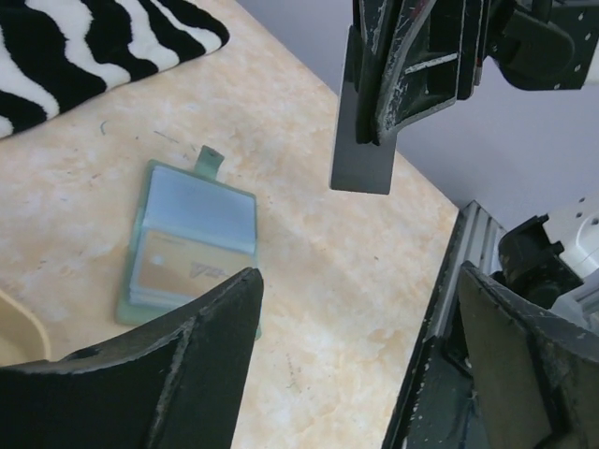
Q1. Would you agree or disagree that, from the camera's view, the gold card at 184,266 is not on the gripper's right?
A1. agree

Q2. After a horizontal flip (left swapped with right), which half of the image would the gold card at 184,266 be in, right or left?
A2. right

